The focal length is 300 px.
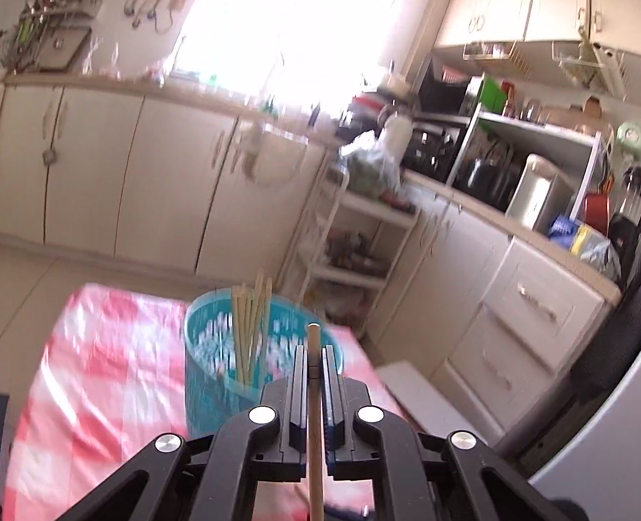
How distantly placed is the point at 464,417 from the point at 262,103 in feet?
5.572

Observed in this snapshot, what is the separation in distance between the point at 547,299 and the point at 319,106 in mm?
1379

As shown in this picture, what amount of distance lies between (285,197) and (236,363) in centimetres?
98.7

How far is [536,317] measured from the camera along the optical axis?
62.4 centimetres

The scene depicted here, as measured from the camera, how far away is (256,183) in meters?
1.120

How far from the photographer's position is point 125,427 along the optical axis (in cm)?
23.1

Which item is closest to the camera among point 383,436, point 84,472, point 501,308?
point 383,436

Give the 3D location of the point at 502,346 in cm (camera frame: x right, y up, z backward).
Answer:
(51.4, -23.3, -71.5)

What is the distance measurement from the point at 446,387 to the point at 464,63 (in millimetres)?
1717

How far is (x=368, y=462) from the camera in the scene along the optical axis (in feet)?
0.203

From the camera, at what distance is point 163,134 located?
925 millimetres

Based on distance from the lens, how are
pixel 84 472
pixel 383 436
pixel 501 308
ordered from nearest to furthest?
1. pixel 383 436
2. pixel 84 472
3. pixel 501 308

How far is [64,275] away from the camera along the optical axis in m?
0.902

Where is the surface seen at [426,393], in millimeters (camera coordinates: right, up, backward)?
(302, -367, -756)

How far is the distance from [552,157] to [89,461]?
1.660 m

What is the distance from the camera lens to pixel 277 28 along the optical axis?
52.77 inches

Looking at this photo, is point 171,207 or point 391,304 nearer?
point 171,207

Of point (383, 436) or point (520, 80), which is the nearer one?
point (383, 436)

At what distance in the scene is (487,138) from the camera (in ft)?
4.036

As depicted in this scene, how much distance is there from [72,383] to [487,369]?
0.936 m

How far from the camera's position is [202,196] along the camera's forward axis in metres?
1.077

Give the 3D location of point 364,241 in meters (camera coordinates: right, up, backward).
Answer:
(0.177, 0.078, -1.220)

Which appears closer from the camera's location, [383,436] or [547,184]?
[383,436]
